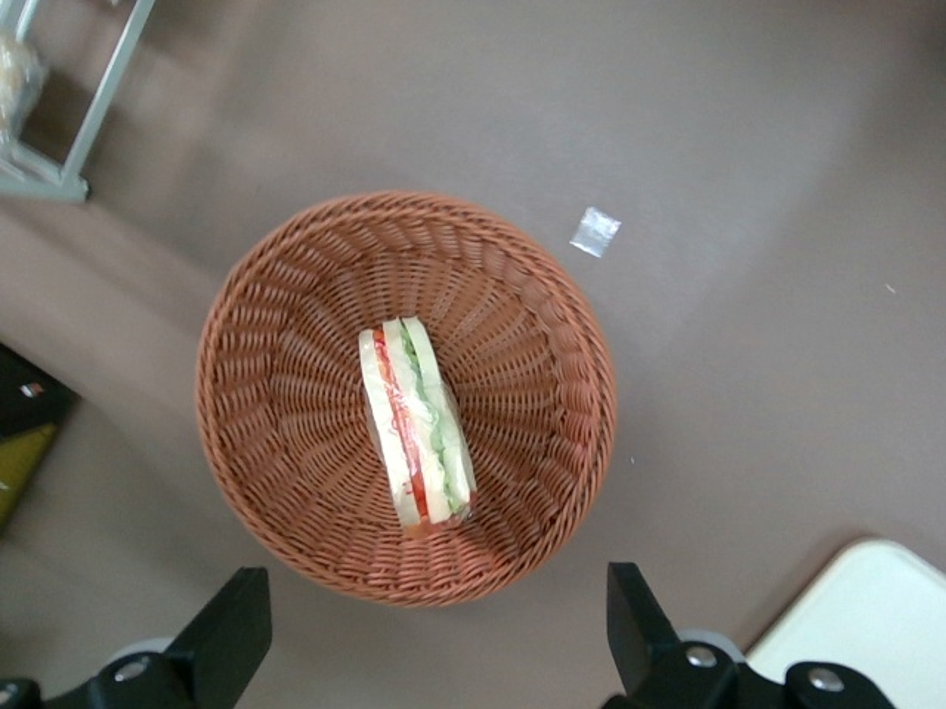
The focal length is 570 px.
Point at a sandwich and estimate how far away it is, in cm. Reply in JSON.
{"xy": [417, 424], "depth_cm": 35.8}
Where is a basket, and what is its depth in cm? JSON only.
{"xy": [266, 371], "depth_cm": 44.0}
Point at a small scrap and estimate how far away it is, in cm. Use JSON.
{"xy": [596, 234], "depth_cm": 42.0}
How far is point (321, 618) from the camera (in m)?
0.49
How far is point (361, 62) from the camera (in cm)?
41.1
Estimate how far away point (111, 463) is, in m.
0.48
